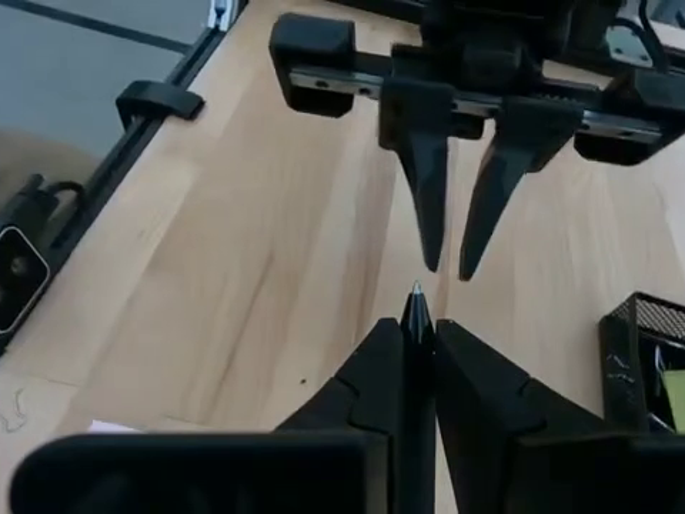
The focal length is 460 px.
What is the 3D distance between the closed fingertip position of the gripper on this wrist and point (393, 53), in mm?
139

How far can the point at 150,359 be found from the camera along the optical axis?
254 millimetres

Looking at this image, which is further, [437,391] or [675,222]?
[675,222]

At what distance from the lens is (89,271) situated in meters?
0.280

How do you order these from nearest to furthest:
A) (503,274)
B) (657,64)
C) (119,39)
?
(503,274) → (657,64) → (119,39)

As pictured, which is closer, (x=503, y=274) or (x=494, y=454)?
(x=494, y=454)

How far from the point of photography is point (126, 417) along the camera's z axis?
9.26 inches

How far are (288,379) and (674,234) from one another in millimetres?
342

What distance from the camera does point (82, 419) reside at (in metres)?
0.232

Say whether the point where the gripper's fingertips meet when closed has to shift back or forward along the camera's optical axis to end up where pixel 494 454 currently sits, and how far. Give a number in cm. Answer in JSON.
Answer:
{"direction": "back", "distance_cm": 4.8}

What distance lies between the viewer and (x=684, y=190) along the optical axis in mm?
408

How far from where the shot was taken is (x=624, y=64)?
49.7 cm

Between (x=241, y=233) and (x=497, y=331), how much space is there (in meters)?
0.180

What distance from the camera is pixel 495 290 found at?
31.2cm

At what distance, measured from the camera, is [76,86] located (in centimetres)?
153.8

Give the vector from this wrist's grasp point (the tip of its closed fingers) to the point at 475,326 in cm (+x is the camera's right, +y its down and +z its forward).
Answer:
(7.0, 2.6, 18.5)

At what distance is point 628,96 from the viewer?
182 millimetres

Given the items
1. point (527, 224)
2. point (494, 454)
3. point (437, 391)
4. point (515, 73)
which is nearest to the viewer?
point (494, 454)

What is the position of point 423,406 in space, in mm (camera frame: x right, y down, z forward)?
(17, 30, 93)

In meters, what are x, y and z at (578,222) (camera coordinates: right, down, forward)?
(0.193, -0.029, 0.364)

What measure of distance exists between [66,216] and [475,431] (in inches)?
12.09

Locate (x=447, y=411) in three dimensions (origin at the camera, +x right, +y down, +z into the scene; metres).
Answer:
(0.019, 0.029, 0.084)

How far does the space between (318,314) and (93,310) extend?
0.417ft

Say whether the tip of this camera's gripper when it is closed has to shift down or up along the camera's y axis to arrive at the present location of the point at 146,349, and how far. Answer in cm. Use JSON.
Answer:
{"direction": "down", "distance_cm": 3.2}

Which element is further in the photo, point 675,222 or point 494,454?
point 675,222

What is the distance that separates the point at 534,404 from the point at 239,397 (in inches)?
8.27
